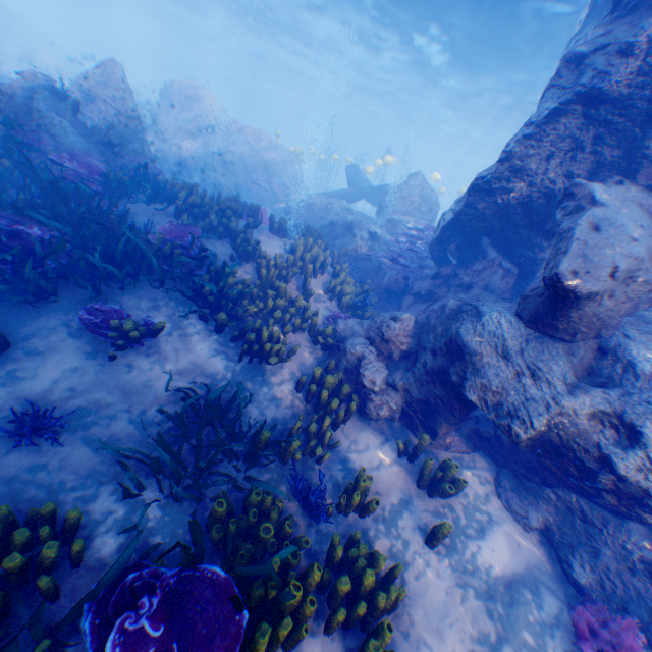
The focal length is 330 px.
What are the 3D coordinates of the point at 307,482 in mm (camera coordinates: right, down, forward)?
(-296, 2453, 5113)

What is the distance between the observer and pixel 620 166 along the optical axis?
220 inches

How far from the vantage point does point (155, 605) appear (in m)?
2.68

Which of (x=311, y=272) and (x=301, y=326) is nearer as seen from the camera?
(x=301, y=326)

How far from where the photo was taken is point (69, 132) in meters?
8.78

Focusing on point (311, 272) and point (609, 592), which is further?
point (311, 272)

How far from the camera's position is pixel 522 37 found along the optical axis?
1666 cm

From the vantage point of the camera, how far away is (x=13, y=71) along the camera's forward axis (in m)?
26.7

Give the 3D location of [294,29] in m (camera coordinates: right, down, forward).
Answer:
(-2.68, -25.62, 28.12)

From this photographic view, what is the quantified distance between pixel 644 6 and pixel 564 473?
7126mm

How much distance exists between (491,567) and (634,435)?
2.69 m

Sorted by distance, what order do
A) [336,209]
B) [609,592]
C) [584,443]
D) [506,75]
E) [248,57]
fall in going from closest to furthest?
[584,443] < [609,592] < [336,209] < [506,75] < [248,57]

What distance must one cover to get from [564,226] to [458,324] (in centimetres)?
203

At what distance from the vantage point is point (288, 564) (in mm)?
3711

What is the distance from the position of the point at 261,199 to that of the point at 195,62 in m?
81.3

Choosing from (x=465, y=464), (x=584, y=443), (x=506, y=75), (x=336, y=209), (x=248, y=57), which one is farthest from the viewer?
(x=248, y=57)

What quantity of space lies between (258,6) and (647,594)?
37965mm

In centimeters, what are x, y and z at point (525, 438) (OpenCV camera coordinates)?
(269, 152, 440)

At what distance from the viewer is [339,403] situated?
6184 millimetres

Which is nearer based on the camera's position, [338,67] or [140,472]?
[140,472]

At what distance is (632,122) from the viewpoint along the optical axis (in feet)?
17.1

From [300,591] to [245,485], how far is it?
173cm

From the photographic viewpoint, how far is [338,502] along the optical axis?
4711mm
